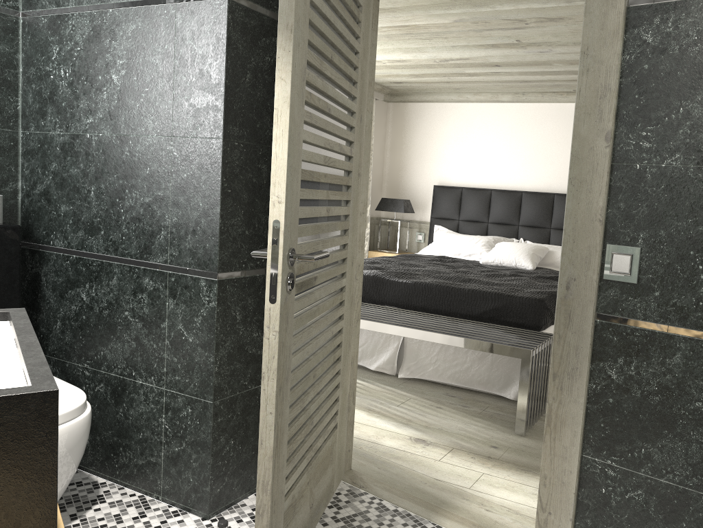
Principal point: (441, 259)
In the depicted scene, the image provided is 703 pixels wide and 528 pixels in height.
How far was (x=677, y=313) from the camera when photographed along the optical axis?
2064mm

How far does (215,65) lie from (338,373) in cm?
144

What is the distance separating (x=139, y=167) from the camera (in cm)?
264

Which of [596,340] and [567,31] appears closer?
[596,340]

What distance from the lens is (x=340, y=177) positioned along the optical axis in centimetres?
252

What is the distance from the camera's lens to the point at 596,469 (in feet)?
7.39

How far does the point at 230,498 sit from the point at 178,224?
124 cm

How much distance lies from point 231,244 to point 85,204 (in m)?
0.85

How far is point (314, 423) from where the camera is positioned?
2437mm

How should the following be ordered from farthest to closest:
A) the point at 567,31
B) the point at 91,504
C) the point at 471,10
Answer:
the point at 567,31, the point at 471,10, the point at 91,504

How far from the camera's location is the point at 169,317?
2.62 meters

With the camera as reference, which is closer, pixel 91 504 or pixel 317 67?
pixel 317 67

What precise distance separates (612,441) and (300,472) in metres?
1.19

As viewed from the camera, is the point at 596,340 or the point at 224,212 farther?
the point at 224,212

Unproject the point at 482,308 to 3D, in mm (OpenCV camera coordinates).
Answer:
(314, 370, 4548)

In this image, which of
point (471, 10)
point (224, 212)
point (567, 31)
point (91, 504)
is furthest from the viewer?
point (567, 31)

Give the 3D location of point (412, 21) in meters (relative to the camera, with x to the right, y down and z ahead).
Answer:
(-0.22, -1.83, 4.62)

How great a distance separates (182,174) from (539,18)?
113 inches

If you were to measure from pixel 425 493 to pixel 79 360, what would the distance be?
1799mm

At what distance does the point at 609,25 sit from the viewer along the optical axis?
2143 millimetres

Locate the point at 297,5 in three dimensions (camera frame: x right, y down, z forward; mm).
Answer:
(-444, -785, 1854)

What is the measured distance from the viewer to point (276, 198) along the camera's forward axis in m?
1.89

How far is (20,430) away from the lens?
1068 mm
